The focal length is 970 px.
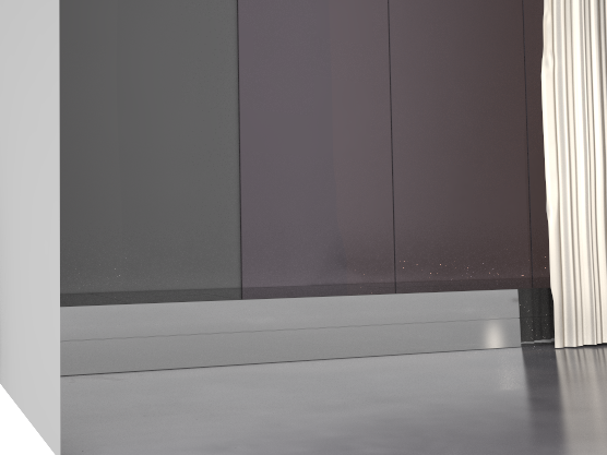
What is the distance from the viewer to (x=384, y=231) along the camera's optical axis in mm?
5959

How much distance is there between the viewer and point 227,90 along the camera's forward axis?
5590 millimetres

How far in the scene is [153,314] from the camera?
435 cm

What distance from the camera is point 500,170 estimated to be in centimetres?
630

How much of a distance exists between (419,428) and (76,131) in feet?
9.75

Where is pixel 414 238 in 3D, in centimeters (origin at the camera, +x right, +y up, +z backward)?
(68, -7, -604)

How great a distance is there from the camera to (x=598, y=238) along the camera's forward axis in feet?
16.9

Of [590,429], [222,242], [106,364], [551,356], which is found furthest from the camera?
[222,242]

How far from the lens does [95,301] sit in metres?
4.49

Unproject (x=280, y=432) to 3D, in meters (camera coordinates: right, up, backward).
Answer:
(-0.07, -0.62, -2.95)

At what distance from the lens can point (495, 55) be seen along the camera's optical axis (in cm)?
630

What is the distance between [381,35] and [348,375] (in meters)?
2.61

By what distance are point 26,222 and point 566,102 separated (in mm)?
3027

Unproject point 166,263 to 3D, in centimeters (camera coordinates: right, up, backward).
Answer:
(-77, -20, -543)

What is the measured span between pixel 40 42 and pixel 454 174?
3.71 metres

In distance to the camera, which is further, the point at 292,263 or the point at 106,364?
the point at 292,263

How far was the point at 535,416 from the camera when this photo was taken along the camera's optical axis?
319 centimetres

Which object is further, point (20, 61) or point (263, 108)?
point (263, 108)

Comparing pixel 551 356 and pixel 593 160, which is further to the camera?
pixel 593 160

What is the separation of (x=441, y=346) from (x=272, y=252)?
1.22 m

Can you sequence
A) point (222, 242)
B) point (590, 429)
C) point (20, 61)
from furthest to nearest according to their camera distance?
point (222, 242), point (20, 61), point (590, 429)

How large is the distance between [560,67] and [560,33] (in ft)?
0.58

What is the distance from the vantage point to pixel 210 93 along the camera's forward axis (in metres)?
5.55
